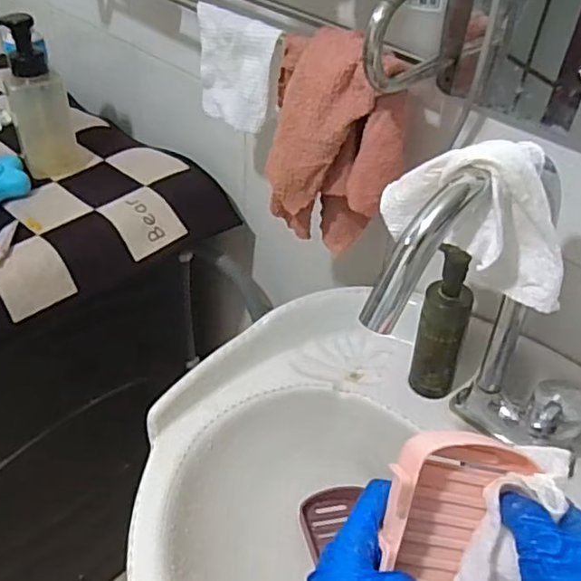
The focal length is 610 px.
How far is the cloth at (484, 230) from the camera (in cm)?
41.3
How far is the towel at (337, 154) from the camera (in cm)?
58.3
